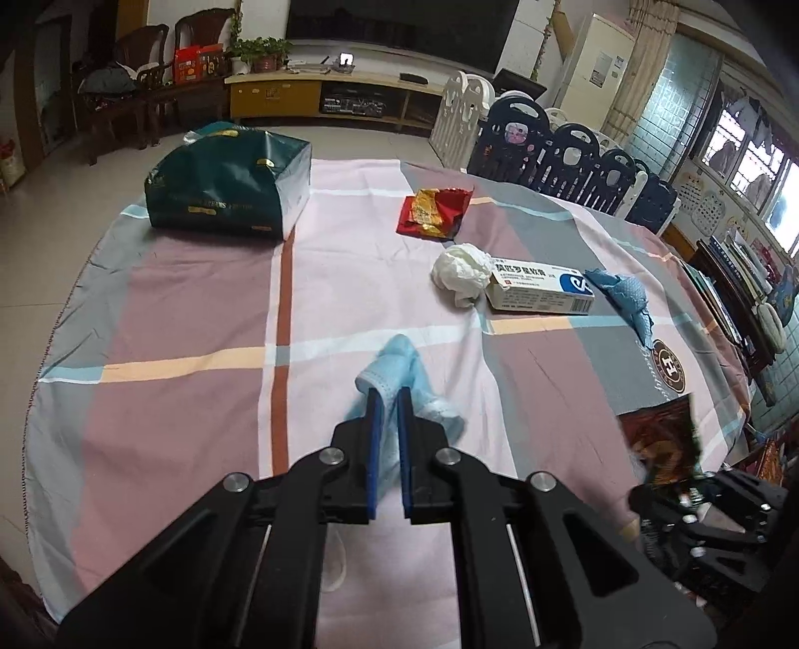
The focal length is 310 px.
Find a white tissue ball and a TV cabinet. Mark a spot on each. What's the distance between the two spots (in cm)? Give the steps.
White tissue ball: pixel (462, 267), depth ≈ 23.3 cm
TV cabinet: pixel (324, 98), depth ≈ 163.2 cm
Gap in the image plane ≈ 152.7 cm
Depth gap = 163.2 − 23.3 = 139.9 cm
Total distance = √(gap in the image plane² + depth gap²) = √(152.7² + 139.9²) = 207.1 cm
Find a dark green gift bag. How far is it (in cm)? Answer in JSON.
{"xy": [224, 190], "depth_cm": 21.8}
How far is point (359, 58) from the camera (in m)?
1.69
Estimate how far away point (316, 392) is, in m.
0.18
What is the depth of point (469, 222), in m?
0.34
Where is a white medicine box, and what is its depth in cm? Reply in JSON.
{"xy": [542, 292], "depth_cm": 25.4}
